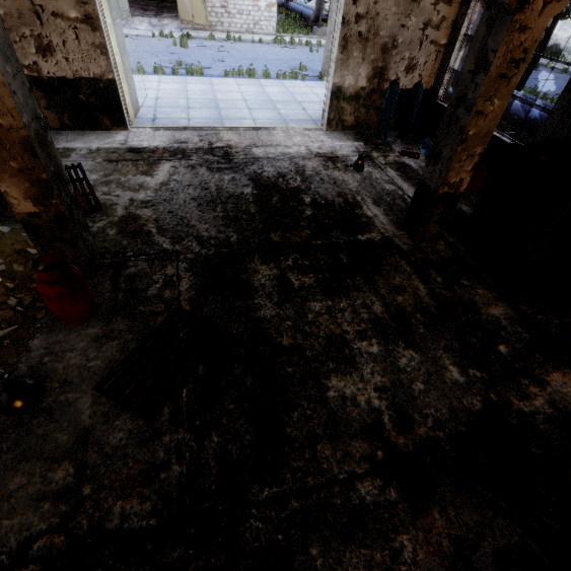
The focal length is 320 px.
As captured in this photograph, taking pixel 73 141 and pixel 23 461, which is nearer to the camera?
pixel 23 461

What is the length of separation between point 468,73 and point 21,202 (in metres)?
6.06

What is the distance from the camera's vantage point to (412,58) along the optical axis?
360 inches

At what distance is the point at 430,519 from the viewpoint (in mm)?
2926

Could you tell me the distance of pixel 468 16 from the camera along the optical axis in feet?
27.3

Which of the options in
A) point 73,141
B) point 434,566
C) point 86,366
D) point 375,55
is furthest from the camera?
point 375,55

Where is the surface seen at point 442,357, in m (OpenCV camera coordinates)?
(2.09, 0.96, 4.24)

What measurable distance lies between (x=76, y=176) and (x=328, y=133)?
680cm

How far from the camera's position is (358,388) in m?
3.83

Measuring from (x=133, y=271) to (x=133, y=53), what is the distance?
1606 centimetres

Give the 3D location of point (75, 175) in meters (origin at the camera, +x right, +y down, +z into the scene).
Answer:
(-4.25, -2.21, 6.72)

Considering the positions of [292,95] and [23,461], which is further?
[292,95]

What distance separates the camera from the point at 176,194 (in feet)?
22.0

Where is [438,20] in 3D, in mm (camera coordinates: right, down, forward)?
(4081, -7015, 8640)

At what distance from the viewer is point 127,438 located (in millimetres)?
3270

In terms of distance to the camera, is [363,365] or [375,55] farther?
[375,55]

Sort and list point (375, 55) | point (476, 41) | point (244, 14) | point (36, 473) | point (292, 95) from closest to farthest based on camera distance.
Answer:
point (36, 473), point (476, 41), point (375, 55), point (292, 95), point (244, 14)

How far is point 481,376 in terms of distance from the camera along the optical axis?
4061mm

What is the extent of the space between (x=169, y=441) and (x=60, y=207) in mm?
3179

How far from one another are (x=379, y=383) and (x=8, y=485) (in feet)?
12.4

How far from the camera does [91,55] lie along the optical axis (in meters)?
7.63

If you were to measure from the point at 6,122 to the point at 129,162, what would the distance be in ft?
14.1

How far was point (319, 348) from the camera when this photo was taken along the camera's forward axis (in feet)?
13.8
